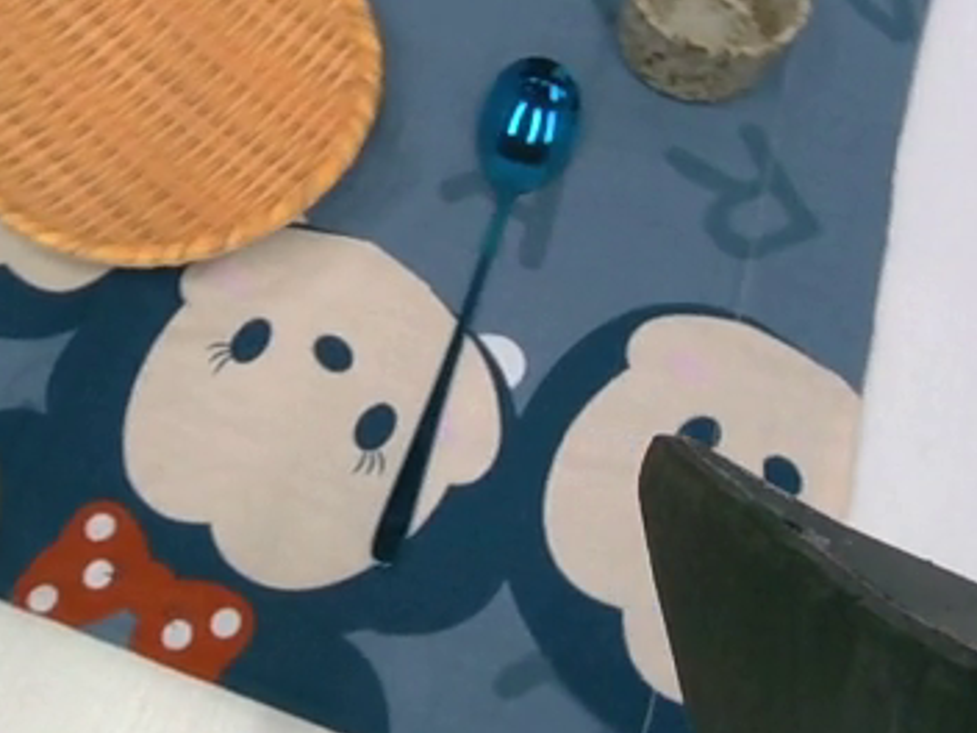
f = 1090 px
[INFO] required lateral move for the plate at column 162, row 70: left
